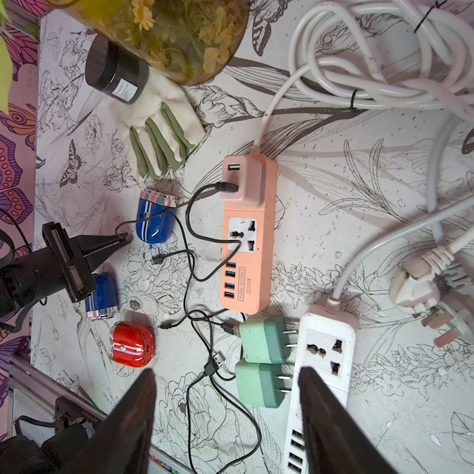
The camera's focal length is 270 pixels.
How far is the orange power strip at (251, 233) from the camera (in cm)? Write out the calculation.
Actual size ≈ 5.6 cm
Opposite edges: (223, 232), (273, 235)
Size in pixels = √((273 - 223)² + (235 - 232)²) = 50 px
Depth = focal length × actual size / size in pixels = 270 × 5.6 / 50 = 30.2 cm
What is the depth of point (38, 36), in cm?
62.5
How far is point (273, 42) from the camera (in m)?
0.304
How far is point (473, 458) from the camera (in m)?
0.215
